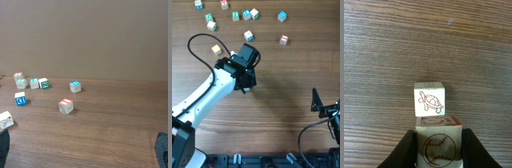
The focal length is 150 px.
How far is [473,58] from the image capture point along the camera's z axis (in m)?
0.172

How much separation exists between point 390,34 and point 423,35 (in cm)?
3.5

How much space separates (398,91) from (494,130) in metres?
0.134

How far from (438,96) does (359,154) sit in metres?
0.132

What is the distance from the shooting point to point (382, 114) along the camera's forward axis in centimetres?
18.4

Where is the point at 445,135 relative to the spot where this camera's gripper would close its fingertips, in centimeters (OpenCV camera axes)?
(0.4, -0.2, -0.3)

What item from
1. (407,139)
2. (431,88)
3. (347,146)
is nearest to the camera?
(407,139)

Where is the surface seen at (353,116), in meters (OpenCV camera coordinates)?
(-0.087, 0.037, 0.183)

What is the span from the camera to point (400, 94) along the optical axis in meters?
0.179

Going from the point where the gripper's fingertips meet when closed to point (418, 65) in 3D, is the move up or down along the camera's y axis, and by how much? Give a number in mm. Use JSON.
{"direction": "up", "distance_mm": 55}

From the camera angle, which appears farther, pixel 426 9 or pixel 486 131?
pixel 486 131

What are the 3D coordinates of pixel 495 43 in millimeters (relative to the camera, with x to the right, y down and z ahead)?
(78, -47, 169)

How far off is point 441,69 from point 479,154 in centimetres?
12.1

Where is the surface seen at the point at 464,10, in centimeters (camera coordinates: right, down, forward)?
(4.0, -8.0, 16.0)

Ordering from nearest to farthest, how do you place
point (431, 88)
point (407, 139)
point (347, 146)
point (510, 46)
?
point (407, 139) < point (431, 88) < point (510, 46) < point (347, 146)

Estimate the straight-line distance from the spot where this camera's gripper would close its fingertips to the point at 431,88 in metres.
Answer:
0.061

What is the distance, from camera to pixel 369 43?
0.543ft

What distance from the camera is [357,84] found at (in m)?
0.175

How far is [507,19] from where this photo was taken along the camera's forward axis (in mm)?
164

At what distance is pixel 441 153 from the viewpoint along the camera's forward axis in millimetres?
91

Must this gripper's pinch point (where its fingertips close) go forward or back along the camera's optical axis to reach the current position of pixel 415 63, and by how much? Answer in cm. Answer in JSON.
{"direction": "forward", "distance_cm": 7.7}

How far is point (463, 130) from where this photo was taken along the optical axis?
91 millimetres

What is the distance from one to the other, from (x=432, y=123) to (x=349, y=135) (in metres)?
0.137

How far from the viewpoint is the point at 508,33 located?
0.167 metres

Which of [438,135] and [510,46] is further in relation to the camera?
[510,46]

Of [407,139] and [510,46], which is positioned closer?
[407,139]

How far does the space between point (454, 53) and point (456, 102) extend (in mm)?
59
